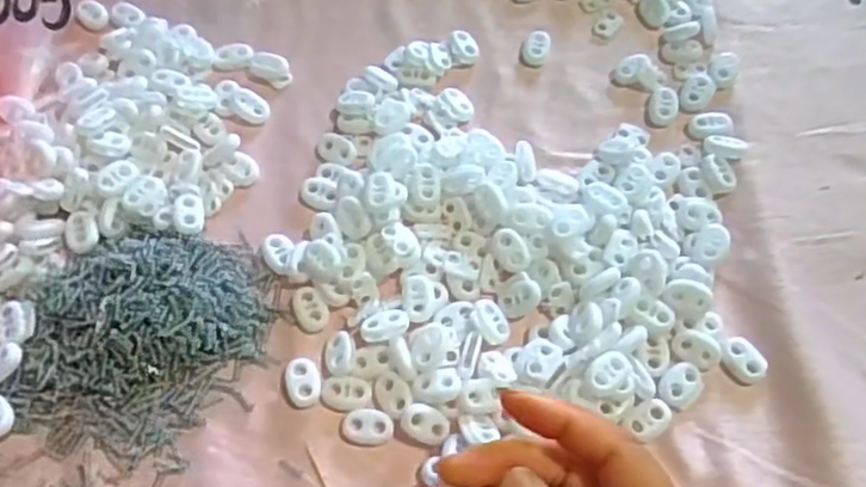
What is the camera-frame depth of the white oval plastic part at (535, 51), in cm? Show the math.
Edge pixels: (536, 30), (535, 67)
Physical size across the line of sight ~ 2.1 cm
Size in the image = sqrt((536 - 535)**2 + (67 - 30)**2) = 37 px
Focal length ~ 760 px
Distance from the camera = focal length * physical size / size in the image = 760 * 2.1 / 37 = 43.1 cm
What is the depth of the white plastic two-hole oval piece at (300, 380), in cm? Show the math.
Edge pixels: (302, 357), (302, 408)
Physical size across the line of sight ~ 2.3 cm
Size in the image = 408 - 357 = 51 px
Distance from the camera = focal length * physical size / size in the image = 760 * 2.3 / 51 = 34.3 cm
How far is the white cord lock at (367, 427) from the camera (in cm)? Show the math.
Edge pixels: (341, 427), (394, 427)
Physical size across the line of sight ~ 2.4 cm
Size in the image = 394 - 341 = 53 px
Distance from the camera = focal length * physical size / size in the image = 760 * 2.4 / 53 = 34.4 cm
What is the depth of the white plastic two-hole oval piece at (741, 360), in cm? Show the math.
Edge pixels: (723, 342), (761, 379)
Physical size across the line of sight ~ 2.5 cm
Size in the image = sqrt((761 - 723)**2 + (379 - 342)**2) = 53 px
Distance from the camera = focal length * physical size / size in the image = 760 * 2.5 / 53 = 35.8 cm
